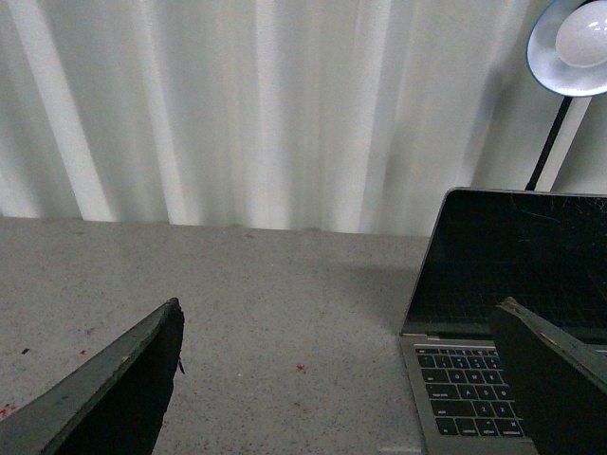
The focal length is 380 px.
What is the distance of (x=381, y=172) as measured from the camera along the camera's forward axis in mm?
602

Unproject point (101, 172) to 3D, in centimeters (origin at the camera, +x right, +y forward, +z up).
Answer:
(-33.0, 61.7, 9.9)

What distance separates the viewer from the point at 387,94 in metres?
0.531

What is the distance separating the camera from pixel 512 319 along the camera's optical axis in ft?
0.299

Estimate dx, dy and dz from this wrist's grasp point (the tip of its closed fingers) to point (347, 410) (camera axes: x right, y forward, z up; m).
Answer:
(0.035, 0.269, -0.153)

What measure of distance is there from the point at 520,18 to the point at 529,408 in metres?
0.550

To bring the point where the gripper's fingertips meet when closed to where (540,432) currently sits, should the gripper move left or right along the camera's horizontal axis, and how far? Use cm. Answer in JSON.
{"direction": "right", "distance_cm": 4.3}

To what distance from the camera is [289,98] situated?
1.802 feet

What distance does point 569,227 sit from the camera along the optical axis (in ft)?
1.136

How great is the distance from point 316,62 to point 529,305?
41.1cm

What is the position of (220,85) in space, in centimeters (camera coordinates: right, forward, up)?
(-12.1, 55.4, 21.7)

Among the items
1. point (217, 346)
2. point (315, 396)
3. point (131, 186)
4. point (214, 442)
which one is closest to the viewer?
point (214, 442)

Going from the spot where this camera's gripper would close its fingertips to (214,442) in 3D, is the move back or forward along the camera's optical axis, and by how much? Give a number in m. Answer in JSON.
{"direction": "forward", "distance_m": 0.236}

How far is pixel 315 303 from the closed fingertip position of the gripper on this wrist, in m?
0.407

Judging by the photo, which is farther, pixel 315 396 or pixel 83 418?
pixel 315 396

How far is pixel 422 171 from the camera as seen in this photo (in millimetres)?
633

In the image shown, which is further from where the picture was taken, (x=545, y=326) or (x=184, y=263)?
(x=184, y=263)

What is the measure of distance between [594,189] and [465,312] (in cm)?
38.2

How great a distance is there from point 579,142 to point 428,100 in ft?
0.805

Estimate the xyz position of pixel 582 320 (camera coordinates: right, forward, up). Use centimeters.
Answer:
(31.1, 41.7, -9.8)

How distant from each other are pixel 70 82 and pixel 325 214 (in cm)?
43.2

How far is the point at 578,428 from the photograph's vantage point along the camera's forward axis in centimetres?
7.2

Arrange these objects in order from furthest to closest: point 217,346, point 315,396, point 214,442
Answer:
point 217,346, point 315,396, point 214,442

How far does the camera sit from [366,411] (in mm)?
370

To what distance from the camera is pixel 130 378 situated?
72 mm

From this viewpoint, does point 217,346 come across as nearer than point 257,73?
Yes

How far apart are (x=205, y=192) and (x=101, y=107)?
20.2 centimetres
